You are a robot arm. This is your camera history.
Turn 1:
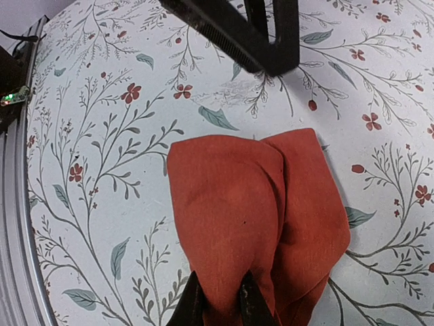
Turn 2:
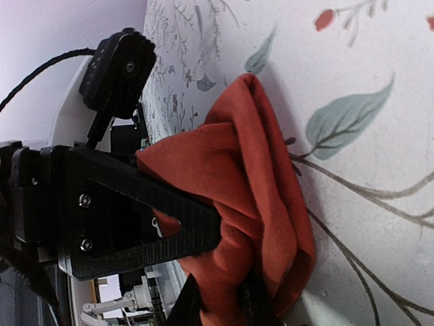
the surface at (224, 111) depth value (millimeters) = 86
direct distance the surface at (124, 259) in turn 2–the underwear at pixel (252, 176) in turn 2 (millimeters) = 66
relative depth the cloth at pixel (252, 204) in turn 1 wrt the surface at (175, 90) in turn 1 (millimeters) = -68
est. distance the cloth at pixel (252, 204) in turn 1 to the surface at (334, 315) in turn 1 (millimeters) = 79
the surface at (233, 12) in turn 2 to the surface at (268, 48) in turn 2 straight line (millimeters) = 37
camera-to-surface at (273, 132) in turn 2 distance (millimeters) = 78
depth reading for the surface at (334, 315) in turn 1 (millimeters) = 93
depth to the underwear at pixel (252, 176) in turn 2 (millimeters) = 76
